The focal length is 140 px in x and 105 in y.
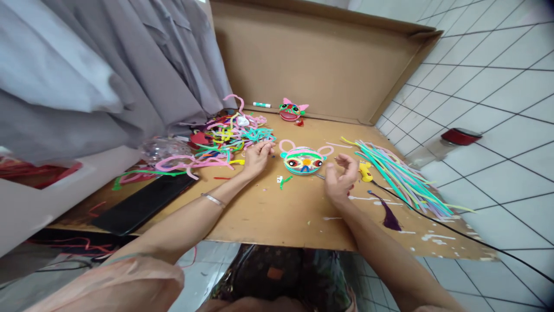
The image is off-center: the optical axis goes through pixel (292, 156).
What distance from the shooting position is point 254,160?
324 millimetres

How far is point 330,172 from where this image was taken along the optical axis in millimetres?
280

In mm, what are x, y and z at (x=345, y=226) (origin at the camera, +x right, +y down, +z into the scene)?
(117, 206, 299)

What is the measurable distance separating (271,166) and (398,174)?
413mm

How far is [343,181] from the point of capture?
27.0 centimetres

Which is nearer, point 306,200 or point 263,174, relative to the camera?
point 306,200

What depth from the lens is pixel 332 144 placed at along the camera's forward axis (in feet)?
1.886

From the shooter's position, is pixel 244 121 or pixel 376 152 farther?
pixel 376 152

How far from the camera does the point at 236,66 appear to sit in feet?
2.345

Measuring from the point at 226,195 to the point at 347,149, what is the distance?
487mm

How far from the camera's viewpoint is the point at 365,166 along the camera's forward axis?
0.456 metres

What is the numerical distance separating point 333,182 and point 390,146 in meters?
0.519

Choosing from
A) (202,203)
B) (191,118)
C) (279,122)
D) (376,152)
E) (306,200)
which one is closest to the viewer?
(202,203)

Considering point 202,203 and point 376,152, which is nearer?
point 202,203

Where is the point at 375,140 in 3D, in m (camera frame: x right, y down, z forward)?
(0.400, -0.100, 0.655)

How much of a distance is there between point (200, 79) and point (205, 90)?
0.038m

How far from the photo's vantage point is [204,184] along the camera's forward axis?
348 millimetres

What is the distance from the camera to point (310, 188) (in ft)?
1.211

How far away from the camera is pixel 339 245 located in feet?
0.886

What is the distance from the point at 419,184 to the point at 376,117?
58.9cm

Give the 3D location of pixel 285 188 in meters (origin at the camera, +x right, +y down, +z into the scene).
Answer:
(-0.019, 0.115, 0.361)

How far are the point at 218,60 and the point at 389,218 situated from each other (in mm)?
826

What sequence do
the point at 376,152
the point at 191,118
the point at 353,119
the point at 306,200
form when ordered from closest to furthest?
the point at 306,200, the point at 191,118, the point at 376,152, the point at 353,119
